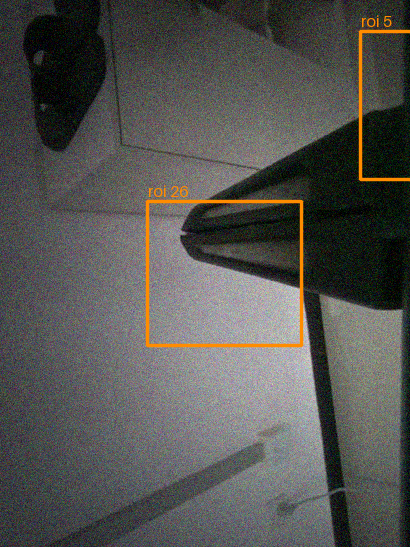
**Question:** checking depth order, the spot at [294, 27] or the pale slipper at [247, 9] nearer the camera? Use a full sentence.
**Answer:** In the comparison between the spot at [294, 27] and the pale slipper at [247, 9], the closer to the camera is the pale slipper at [247, 9].

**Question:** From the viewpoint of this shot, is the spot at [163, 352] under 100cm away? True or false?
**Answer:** true

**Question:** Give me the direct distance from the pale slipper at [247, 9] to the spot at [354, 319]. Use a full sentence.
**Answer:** From the pale slipper at [247, 9] to the spot at [354, 319] it is 73cm.

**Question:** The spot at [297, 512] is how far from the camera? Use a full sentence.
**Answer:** Along the camera's viewing axis, the spot at [297, 512] is 85cm out.

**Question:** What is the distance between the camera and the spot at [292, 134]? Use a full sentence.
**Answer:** The spot at [292, 134] is at a depth of 59cm.

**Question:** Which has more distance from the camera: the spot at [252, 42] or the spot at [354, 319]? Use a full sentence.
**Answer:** Of the pair the spot at [354, 319] and the spot at [252, 42], the one farther out is the spot at [354, 319].

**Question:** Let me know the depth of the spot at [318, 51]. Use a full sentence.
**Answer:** From the viewpoint of this photo, the spot at [318, 51] is 82cm away.

